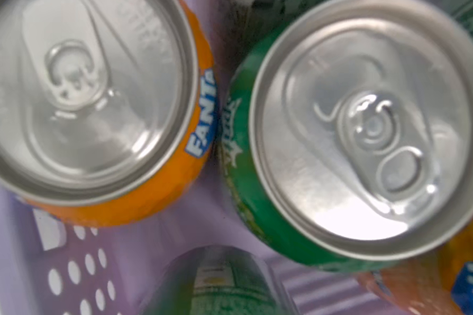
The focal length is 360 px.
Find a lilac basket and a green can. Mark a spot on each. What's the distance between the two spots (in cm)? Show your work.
Lilac basket: pixel (71, 276), depth ~ 12.8 cm
Green can: pixel (364, 117), depth ~ 7.2 cm
Offset in the image plane ~ 9.0 cm
Depth offset = 12.8 - 7.2 = 5.6 cm
Straight-line distance = sqrt(offset in the image plane**2 + depth offset**2) = sqrt(9.0**2 + 5.6**2) = 10.6 cm
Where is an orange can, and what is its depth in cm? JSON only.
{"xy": [82, 86], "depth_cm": 7.3}
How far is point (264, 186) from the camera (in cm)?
7.5
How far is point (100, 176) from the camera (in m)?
0.07
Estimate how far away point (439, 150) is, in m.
0.07
